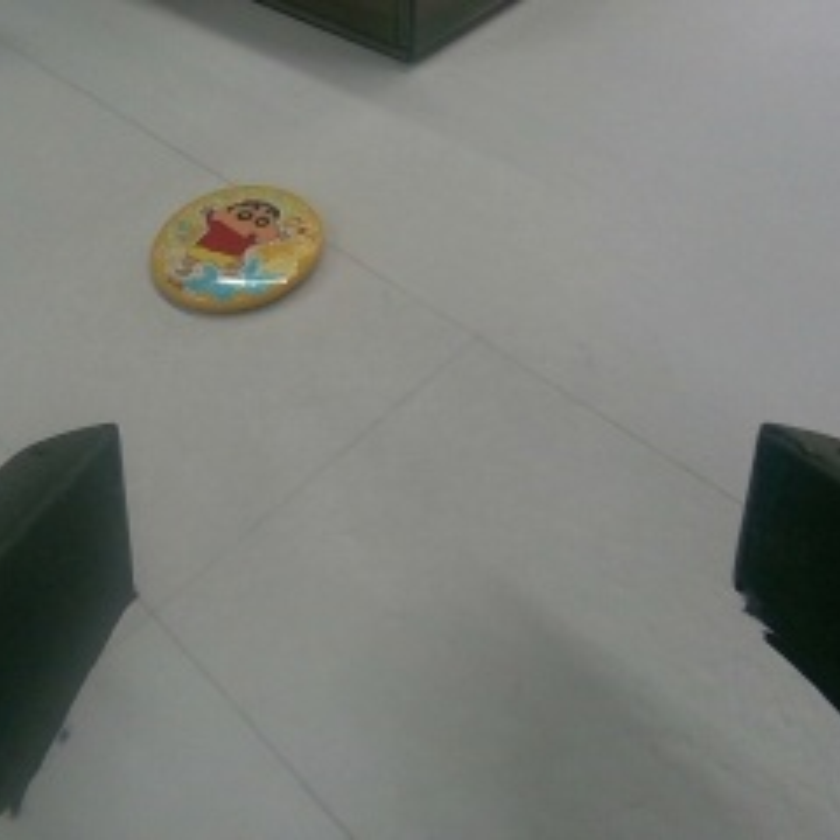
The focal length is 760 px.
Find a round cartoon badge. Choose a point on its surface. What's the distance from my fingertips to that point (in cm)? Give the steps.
Where the fingertips would meet: at (423, 463), depth ≈ 11.2 cm
Round cartoon badge: at (236, 246), depth ≈ 18.9 cm
Forward = object depth - fingertip depth = 18.9 - 11.2 = 7.7 cm
Right of the fingertips ≈ -4.0 cm
Down from the fingertips ≈ -4.9 cm
Straight-line distance = √(forward² + right² + down²) = √(7.7² + (-4.0)² + (-4.9)²) = 10.0 cm
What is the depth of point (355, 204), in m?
0.208
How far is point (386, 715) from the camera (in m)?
0.127
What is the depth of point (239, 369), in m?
0.174
